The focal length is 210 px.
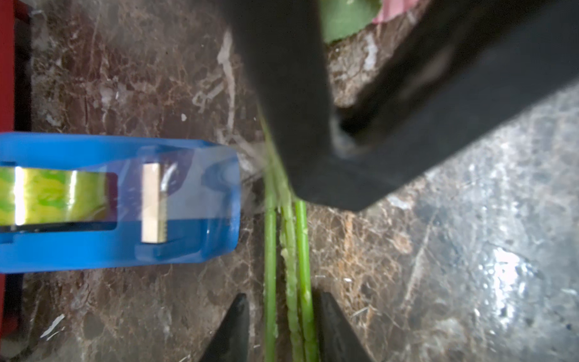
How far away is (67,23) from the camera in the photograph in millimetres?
143

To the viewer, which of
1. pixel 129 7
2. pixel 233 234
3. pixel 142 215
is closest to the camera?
pixel 142 215

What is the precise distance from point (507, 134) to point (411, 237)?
5.2 centimetres

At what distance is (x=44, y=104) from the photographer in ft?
0.476

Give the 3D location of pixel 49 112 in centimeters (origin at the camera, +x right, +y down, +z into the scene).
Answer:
(-16.8, -4.5, 14.4)

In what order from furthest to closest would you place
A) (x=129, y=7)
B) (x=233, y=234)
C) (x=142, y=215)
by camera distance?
(x=129, y=7)
(x=233, y=234)
(x=142, y=215)

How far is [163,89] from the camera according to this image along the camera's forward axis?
0.123m

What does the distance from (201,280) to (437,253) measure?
112 millimetres

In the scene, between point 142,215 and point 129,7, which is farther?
point 129,7

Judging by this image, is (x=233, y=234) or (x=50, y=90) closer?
(x=233, y=234)

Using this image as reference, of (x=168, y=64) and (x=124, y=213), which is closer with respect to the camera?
(x=124, y=213)

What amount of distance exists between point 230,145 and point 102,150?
53 millimetres

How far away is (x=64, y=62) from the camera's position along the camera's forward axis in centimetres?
14.2

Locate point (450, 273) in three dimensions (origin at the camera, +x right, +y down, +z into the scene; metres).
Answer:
(0.065, 0.035, 0.088)

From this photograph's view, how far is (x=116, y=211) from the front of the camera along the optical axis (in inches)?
3.38

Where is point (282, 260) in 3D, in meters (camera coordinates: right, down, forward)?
(-0.004, 0.036, 0.103)

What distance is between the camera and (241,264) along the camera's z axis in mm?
108

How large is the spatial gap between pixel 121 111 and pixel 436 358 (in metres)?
0.200

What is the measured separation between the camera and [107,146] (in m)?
0.086

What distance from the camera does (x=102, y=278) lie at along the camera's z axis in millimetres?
128

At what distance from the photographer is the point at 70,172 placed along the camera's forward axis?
0.080 m

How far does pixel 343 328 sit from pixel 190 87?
130 mm
